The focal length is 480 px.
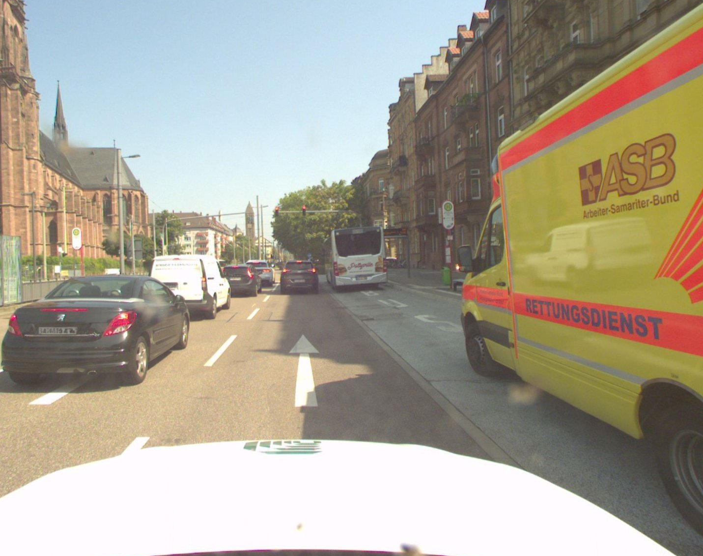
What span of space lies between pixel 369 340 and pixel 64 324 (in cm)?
555

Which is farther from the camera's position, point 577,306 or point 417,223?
point 417,223

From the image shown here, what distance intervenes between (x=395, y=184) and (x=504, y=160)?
196ft

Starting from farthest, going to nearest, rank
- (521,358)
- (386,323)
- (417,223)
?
(417,223) → (386,323) → (521,358)

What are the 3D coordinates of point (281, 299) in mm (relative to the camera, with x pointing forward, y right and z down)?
(19552, -2982, 898)

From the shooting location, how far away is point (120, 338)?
5537 millimetres

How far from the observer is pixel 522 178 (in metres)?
4.50

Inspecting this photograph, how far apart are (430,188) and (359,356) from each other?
128ft

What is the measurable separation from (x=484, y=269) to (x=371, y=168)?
246 feet

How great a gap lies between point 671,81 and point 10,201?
84657 mm

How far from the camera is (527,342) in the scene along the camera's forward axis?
470 cm

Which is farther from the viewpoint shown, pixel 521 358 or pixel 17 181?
pixel 17 181

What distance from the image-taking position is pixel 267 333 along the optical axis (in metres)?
10.3

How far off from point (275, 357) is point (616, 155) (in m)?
5.67

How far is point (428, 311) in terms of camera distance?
1358 centimetres

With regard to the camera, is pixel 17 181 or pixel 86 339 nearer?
pixel 86 339

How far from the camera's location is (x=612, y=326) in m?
3.38

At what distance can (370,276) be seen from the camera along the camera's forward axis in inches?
903

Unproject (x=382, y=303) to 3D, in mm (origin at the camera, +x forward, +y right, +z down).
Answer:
(16691, 943, 851)

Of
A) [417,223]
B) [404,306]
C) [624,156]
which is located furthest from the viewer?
[417,223]

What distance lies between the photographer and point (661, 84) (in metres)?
2.75

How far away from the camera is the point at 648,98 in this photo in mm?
2883

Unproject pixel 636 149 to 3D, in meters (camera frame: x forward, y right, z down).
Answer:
(3.05, 1.62, -0.75)
